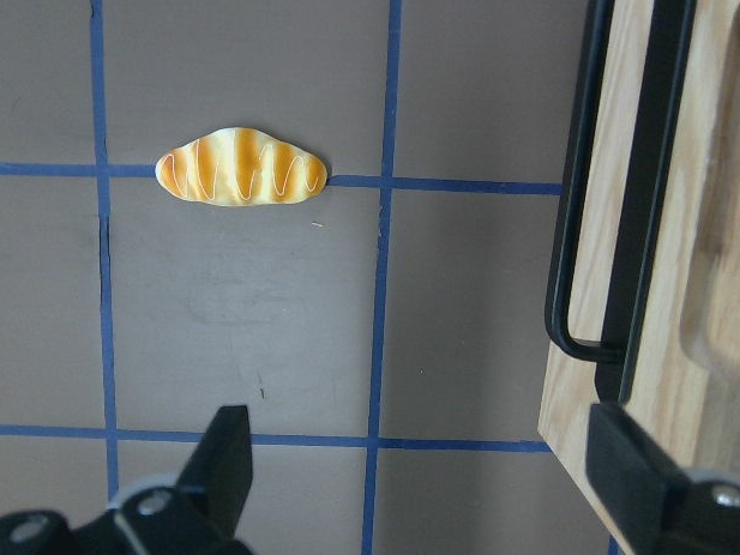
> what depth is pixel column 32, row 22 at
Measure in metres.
0.409m
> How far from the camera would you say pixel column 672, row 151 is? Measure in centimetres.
20.2cm
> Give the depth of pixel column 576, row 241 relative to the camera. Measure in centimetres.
21.6cm
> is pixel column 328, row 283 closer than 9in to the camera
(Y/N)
N
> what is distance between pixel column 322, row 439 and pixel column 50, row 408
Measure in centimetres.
22.3cm
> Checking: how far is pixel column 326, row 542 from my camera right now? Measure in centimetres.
48.6cm
